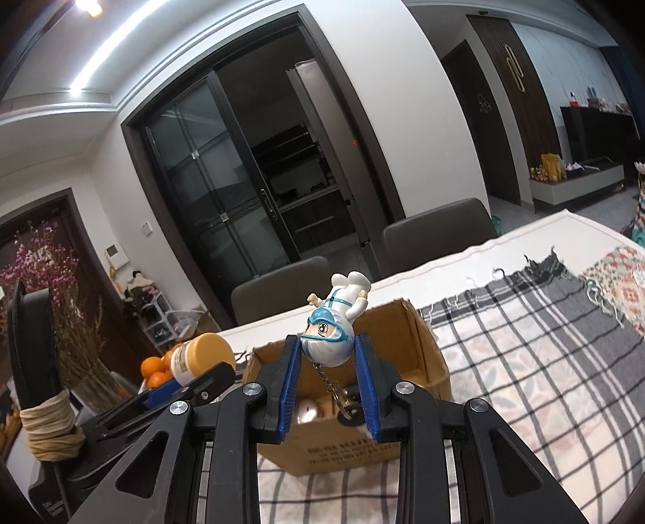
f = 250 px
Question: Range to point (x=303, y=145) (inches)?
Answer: Roughly 123.7in.

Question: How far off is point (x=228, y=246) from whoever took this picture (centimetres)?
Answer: Roughly 168.0cm.

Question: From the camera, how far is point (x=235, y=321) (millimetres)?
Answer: Roughly 1954mm.

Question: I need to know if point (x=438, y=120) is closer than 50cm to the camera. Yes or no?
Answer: No.

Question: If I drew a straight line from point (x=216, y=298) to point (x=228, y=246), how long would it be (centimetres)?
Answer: Roughly 45.7cm.

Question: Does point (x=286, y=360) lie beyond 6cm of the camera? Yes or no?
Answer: Yes.

